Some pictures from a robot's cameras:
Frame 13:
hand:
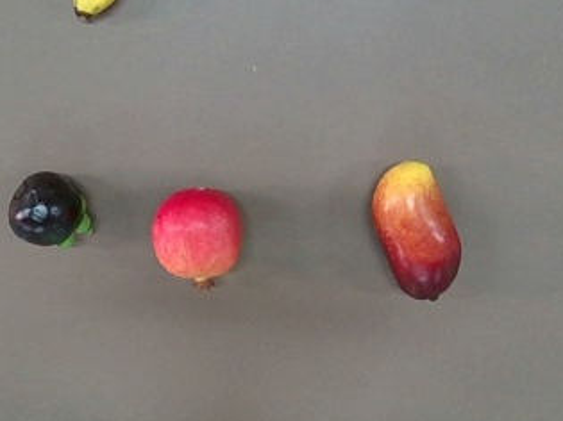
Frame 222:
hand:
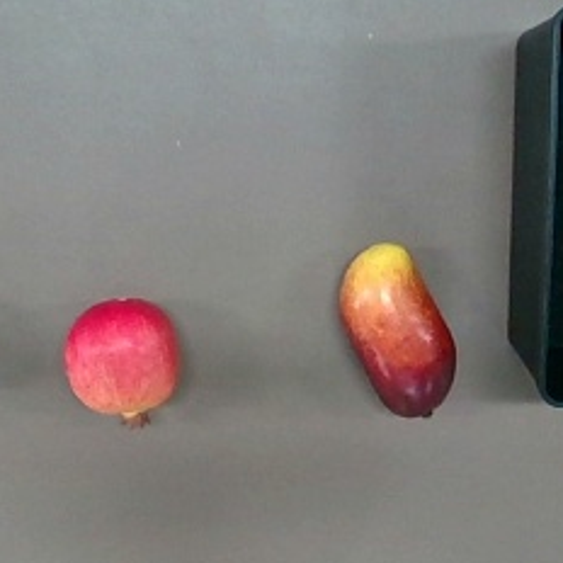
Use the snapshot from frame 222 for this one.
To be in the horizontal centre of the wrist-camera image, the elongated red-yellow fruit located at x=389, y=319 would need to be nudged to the left.
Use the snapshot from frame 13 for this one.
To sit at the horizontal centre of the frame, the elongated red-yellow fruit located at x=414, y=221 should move left.
